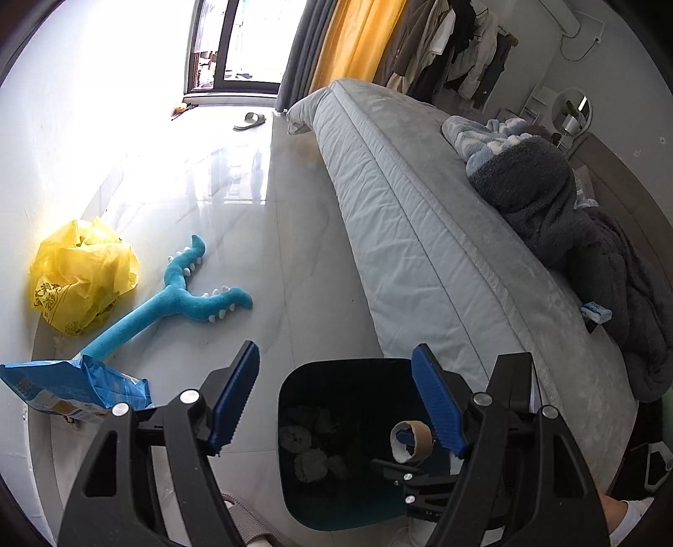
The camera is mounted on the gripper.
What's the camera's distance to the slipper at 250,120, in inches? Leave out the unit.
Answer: 49.5
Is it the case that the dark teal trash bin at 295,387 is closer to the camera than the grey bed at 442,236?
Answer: yes
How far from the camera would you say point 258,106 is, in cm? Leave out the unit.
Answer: 149.8
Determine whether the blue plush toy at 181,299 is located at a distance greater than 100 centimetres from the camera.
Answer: no
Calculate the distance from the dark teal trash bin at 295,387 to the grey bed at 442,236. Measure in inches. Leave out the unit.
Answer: 11.1
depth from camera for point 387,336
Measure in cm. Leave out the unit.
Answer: 43.6
